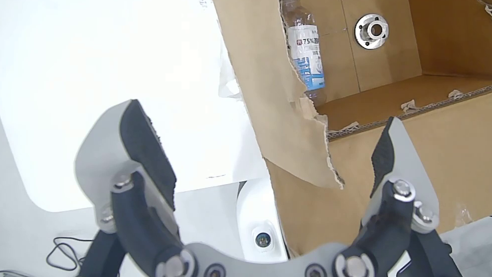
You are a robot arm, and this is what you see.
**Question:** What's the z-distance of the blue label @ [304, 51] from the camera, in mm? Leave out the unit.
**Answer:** 335

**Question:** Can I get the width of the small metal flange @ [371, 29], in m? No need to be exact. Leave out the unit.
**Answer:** 0.06

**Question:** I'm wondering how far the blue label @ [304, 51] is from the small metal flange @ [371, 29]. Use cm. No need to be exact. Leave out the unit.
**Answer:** 14

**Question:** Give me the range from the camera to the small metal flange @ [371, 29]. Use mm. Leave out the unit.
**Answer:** 386

